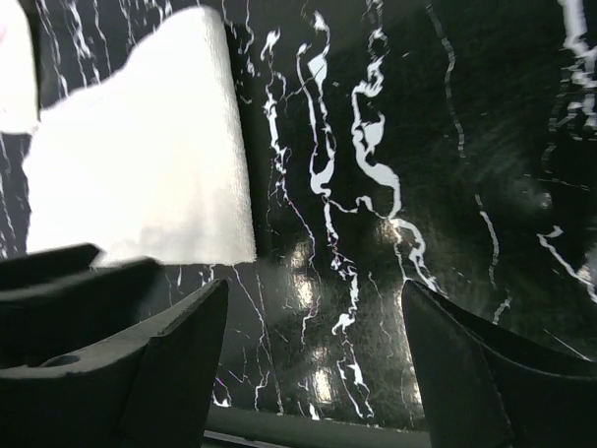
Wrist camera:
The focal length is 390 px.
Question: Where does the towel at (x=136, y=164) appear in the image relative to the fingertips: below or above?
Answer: Above

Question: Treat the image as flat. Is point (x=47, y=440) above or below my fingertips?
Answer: Below

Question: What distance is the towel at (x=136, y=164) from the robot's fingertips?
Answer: Around 298 millimetres

